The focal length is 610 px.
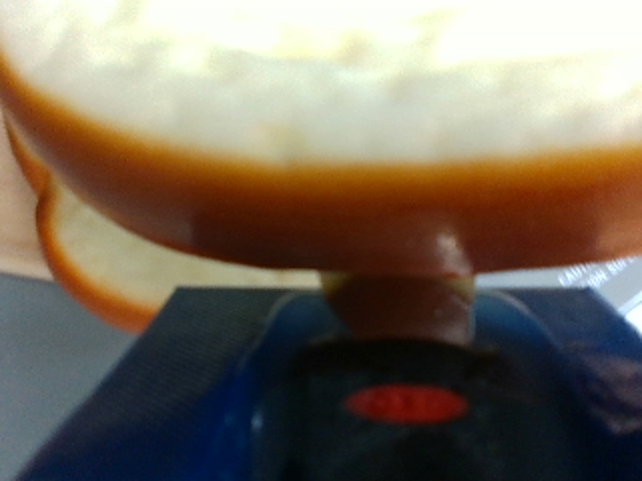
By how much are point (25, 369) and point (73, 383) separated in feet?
0.03

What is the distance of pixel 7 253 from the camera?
12.1cm

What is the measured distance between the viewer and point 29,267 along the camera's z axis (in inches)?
4.81

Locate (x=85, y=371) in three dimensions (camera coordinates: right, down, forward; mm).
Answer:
(-51, 28, 128)

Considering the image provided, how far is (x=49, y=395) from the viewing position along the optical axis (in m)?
0.13

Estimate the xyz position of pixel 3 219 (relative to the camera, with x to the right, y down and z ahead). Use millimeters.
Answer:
(-64, -4, 121)

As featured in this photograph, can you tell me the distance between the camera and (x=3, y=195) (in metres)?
0.12

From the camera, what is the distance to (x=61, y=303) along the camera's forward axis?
0.13 metres

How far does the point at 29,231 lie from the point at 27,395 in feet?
0.11

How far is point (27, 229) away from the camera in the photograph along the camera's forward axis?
12.1 centimetres

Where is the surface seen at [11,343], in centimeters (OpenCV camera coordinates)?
(-6.7, 2.2, 12.8)

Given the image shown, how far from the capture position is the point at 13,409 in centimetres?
12.5

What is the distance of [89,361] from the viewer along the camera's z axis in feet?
0.42

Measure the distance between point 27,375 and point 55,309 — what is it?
0.01m

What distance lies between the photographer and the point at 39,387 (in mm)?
127
